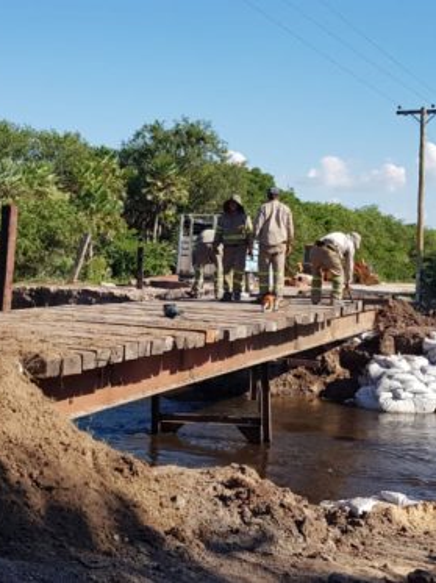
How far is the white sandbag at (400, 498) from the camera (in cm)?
827.7
